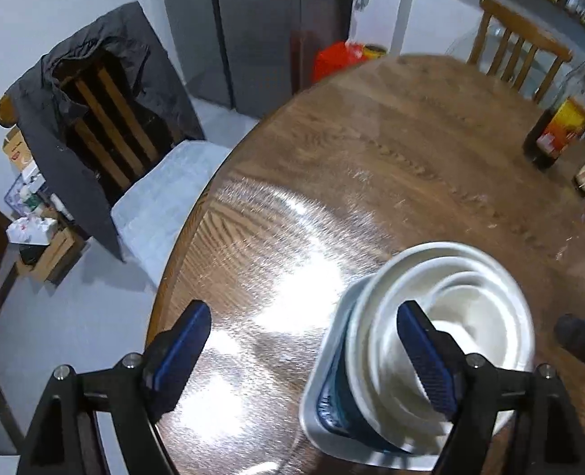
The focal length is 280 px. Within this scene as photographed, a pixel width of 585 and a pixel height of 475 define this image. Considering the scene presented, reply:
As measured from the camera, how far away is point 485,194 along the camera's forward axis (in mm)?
271

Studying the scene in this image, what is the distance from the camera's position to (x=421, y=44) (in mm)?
1057

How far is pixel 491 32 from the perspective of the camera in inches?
28.22

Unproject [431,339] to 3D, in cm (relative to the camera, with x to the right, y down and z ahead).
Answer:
(4.8, 3.6, 8.3)

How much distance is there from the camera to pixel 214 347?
21.0 centimetres

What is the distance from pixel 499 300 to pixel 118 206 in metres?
0.816

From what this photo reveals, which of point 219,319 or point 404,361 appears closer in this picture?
point 404,361

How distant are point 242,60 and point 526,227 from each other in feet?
4.317

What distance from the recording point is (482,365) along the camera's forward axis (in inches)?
2.52

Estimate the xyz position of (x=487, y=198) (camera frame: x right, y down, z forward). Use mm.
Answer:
(234, -46, 269)

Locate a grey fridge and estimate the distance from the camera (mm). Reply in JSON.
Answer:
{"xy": [252, 17], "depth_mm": 872}

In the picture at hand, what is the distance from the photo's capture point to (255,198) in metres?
0.274

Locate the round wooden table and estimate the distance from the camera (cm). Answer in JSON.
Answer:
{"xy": [396, 152], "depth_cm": 29.9}

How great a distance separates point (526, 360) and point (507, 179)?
0.270 metres

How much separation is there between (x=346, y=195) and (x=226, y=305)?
15.6 cm

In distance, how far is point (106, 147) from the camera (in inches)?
23.63

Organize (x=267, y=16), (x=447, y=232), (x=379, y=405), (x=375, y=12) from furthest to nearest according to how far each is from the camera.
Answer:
1. (x=375, y=12)
2. (x=267, y=16)
3. (x=447, y=232)
4. (x=379, y=405)

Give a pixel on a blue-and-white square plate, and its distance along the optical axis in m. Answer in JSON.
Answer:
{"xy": [329, 413], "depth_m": 0.173}

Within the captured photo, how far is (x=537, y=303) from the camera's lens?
0.680 ft

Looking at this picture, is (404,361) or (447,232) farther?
(447,232)
